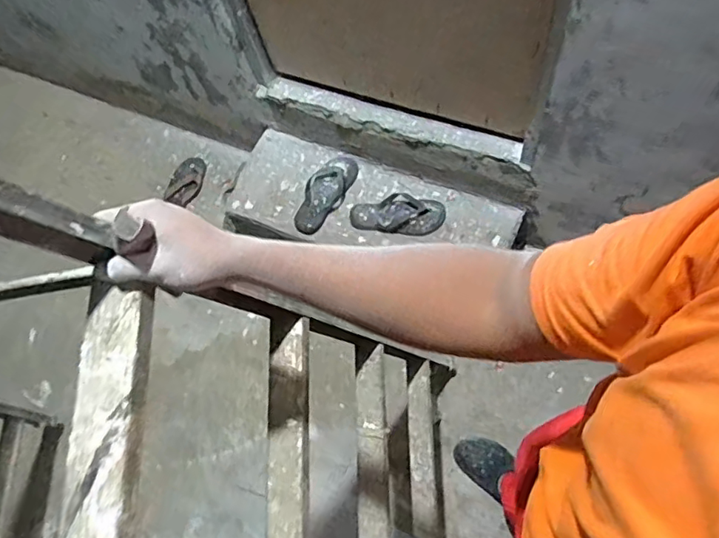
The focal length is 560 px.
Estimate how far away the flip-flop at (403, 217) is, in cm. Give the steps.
Edge pixels: (351, 207), (445, 218)
Real span ≈ 26.2 cm
Span in pixels = √((445 - 351)² + (218 - 207)²) = 95 px
Distance from the camera = focal length × real span / span in pixels = 560 × 26.2 / 95 = 154.4 cm
